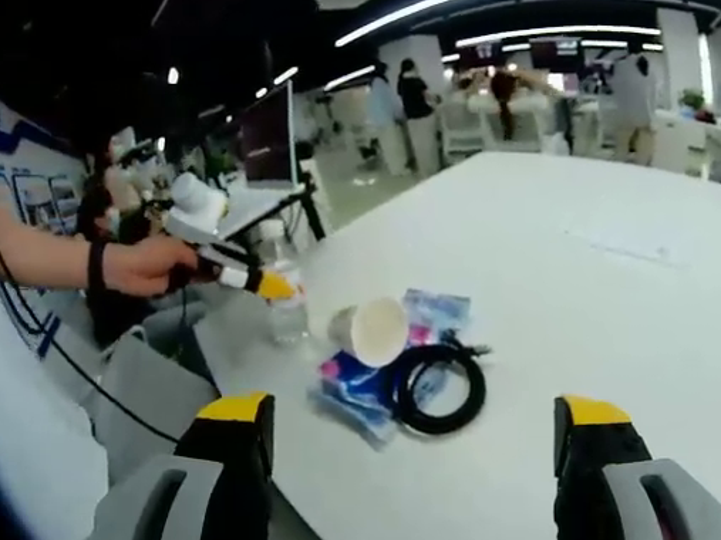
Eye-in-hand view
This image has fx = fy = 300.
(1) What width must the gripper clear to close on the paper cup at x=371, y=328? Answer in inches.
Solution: Close to 2.9 in.
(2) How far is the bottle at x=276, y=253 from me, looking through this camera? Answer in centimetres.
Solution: Depth: 36.0 cm.
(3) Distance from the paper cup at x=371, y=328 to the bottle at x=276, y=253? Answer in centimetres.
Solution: roughly 16.5 cm
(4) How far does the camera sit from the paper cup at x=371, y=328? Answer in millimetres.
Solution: It's about 294 mm away.
